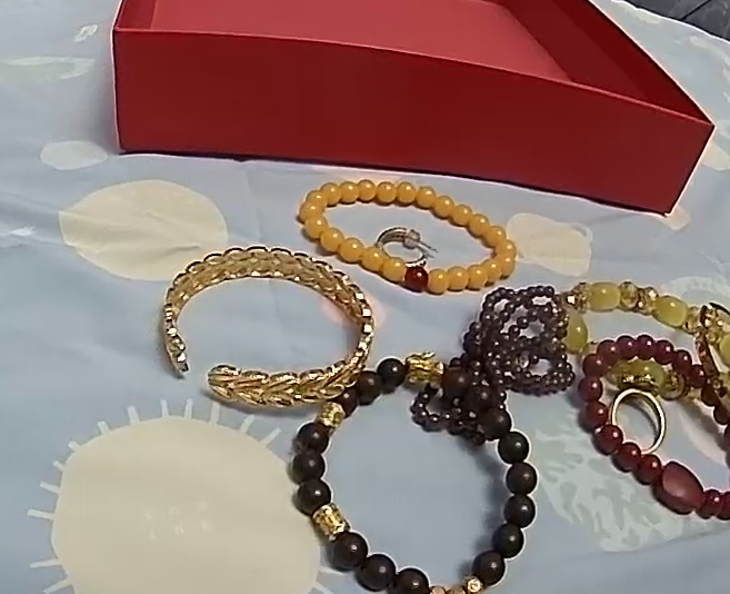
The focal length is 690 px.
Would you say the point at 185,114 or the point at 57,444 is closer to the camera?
the point at 57,444

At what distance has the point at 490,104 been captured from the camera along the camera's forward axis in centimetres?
24.6

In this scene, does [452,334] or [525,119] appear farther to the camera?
[525,119]

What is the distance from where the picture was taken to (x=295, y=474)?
159 millimetres

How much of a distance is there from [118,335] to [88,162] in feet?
0.282

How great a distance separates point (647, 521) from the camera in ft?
0.572

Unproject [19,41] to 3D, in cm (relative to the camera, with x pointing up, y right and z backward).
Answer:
(13.9, -16.5, -30.4)

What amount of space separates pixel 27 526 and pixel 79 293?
0.247 ft

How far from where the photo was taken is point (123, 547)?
0.134 m

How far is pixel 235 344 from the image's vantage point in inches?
7.23

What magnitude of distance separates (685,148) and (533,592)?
0.203 m

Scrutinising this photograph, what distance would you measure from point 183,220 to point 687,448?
177mm

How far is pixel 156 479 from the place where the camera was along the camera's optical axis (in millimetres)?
149

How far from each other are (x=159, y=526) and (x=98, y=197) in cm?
12.3

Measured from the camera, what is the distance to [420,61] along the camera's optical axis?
0.758ft

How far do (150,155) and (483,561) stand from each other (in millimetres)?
179

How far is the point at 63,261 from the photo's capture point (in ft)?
0.631

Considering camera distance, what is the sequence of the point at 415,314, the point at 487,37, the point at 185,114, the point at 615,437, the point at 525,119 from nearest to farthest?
the point at 615,437 < the point at 415,314 < the point at 185,114 < the point at 525,119 < the point at 487,37

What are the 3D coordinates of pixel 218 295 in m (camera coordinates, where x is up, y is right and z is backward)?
(0.001, -0.042, -0.195)

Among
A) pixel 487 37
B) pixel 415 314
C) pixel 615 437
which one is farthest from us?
pixel 487 37

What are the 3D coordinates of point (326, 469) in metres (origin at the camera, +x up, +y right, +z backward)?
(-0.041, -0.009, -0.162)

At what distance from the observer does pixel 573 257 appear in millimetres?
250
